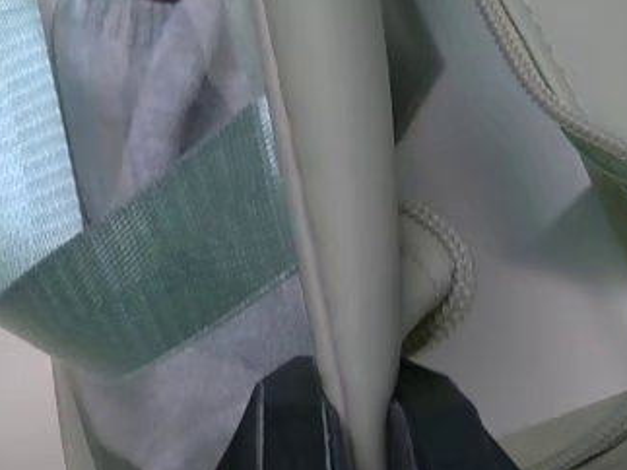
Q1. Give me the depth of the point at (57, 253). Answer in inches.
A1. About 4.6 inches

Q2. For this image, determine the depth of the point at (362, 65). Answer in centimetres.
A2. About 8.6 centimetres

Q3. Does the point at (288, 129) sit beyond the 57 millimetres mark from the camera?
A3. Yes

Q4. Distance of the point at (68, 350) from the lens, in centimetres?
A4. About 13.2 centimetres

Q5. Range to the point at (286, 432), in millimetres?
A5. About 70 millimetres

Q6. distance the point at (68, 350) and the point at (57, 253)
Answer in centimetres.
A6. About 2.3 centimetres

